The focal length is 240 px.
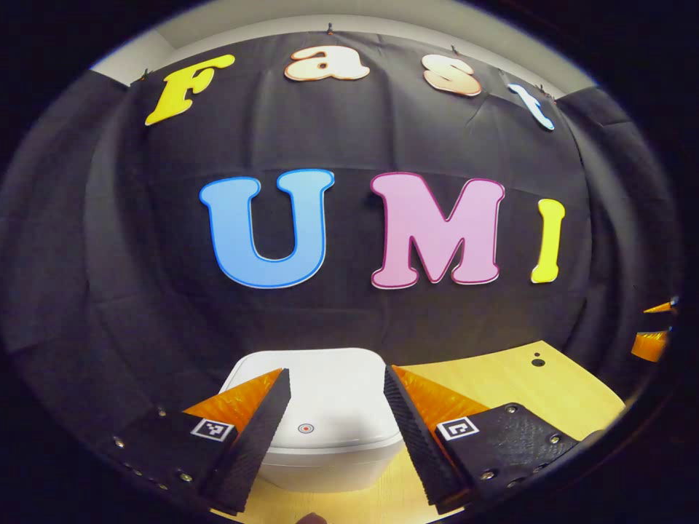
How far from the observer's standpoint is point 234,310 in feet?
1.842

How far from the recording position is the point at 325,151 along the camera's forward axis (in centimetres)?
49.3

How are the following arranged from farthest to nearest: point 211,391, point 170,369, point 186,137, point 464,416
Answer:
point 211,391
point 170,369
point 186,137
point 464,416

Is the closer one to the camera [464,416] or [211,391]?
[464,416]

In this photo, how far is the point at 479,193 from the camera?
0.505 m

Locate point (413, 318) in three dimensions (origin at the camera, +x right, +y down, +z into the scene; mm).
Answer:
(175, 171, 596)

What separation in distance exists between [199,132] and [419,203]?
0.616m

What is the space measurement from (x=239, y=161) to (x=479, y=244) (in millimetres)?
642

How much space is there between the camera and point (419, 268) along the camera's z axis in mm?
556

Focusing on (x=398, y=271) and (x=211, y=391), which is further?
(x=211, y=391)

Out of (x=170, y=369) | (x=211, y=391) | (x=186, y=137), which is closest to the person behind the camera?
(x=186, y=137)

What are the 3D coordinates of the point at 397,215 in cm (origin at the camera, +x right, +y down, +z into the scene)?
(11.2, -12.3, 52.8)

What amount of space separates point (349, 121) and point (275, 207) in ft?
1.002

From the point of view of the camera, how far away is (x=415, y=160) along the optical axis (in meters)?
0.503

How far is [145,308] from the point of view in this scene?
49.7 centimetres

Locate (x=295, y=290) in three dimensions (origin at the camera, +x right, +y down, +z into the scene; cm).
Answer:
(-13.3, 7.8, 55.9)

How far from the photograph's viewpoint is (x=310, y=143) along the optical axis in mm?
486

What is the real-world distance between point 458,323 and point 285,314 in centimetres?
48.6

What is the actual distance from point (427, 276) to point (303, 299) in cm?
31.7

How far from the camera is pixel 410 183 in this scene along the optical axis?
51.1 centimetres

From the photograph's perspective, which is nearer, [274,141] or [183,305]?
[274,141]

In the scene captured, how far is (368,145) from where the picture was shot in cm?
49.6

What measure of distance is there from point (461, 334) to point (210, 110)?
3.420ft
